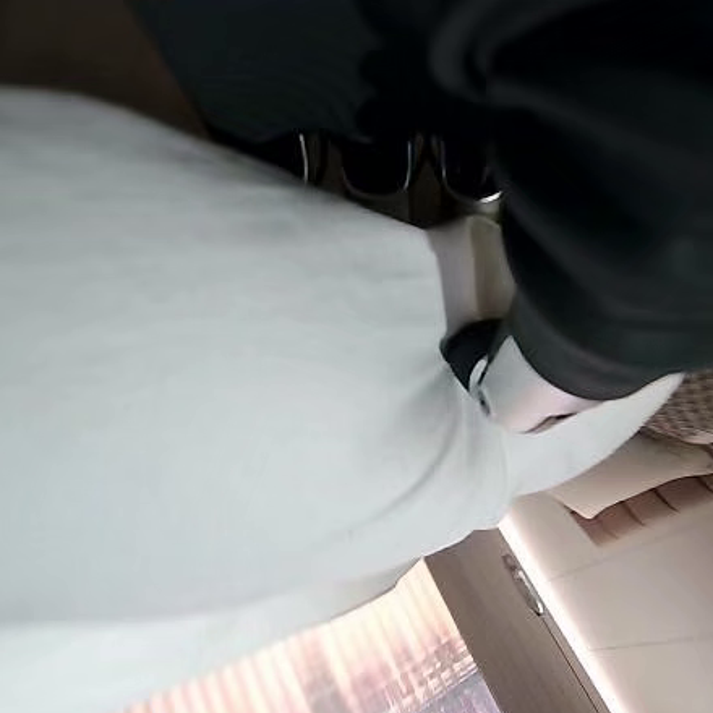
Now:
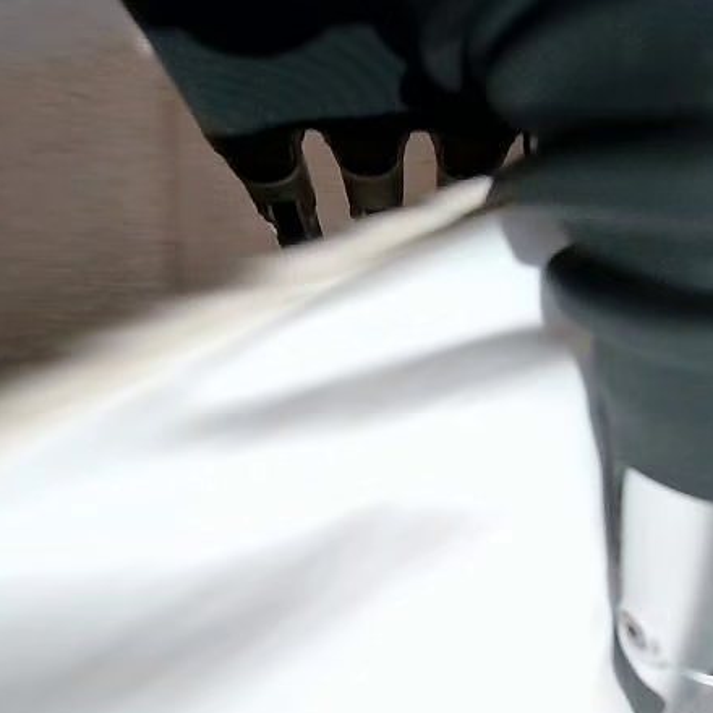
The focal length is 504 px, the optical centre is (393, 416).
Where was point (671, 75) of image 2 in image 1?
on the gripper
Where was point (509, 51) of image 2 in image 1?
on the gripper
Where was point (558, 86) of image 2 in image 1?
on the gripper
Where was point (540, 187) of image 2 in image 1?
on the gripper
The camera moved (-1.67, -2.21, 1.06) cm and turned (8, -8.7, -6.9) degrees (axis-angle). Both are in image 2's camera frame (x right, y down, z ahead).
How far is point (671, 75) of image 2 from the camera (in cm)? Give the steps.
In image 1: it moves with the camera, so can't triangulate
Estimated depth ≈ 6.2 cm
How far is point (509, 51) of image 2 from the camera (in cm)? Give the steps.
In image 1: it moves with the camera, so can't triangulate
Estimated depth ≈ 7.6 cm
